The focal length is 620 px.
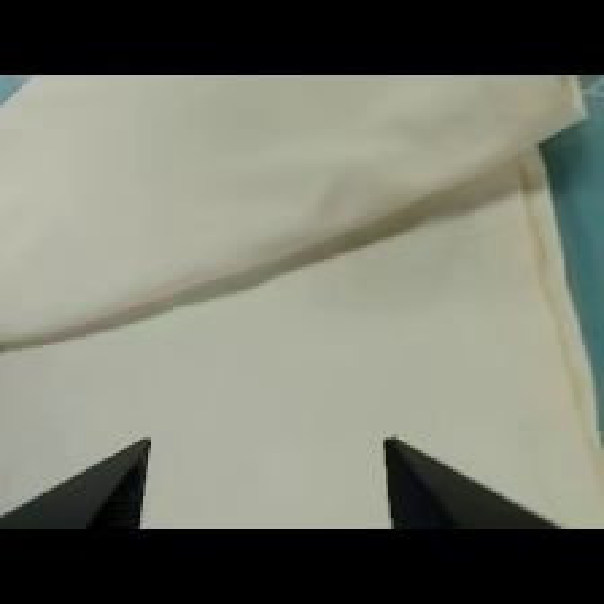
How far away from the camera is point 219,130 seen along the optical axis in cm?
29.3

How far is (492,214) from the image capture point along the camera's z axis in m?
0.225

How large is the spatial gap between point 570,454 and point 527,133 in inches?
4.51

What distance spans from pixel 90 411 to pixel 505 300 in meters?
0.269

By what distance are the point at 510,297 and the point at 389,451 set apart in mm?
80

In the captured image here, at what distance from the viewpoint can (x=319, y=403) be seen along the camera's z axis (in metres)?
0.293

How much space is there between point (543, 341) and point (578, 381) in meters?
0.018

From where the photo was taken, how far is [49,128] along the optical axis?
0.369 meters

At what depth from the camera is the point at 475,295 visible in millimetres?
234

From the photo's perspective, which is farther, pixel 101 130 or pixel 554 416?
pixel 101 130

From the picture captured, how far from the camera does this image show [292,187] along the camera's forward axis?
0.901ft

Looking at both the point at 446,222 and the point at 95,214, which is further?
the point at 95,214

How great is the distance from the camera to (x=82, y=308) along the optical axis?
15.24 inches

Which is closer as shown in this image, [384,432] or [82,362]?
[384,432]

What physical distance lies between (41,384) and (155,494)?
4.76 inches

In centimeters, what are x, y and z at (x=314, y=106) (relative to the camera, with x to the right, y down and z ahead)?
(2.2, -9.6, 25.9)

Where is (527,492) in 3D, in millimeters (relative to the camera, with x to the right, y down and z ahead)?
(101, 60, 237)

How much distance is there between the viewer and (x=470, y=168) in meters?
0.226

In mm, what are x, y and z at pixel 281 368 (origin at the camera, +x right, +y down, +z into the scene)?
(10, 16, 303)

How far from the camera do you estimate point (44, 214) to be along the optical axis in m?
0.390

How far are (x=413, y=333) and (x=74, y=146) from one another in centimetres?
23.0
